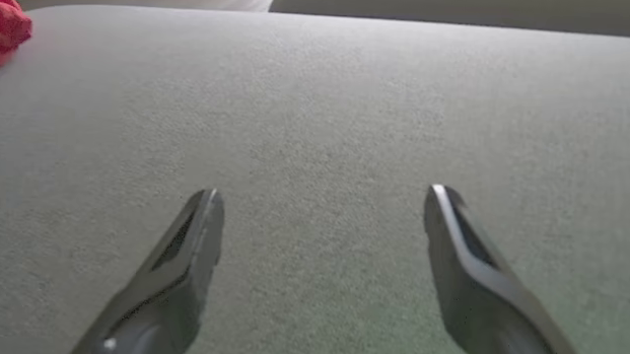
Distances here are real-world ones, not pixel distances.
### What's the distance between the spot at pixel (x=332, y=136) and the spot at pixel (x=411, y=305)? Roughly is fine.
I get 0.09 m.

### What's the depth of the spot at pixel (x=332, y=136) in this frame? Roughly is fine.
Estimated at 0.23 m.

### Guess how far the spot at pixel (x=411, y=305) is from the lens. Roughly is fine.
About 0.16 m from the camera.

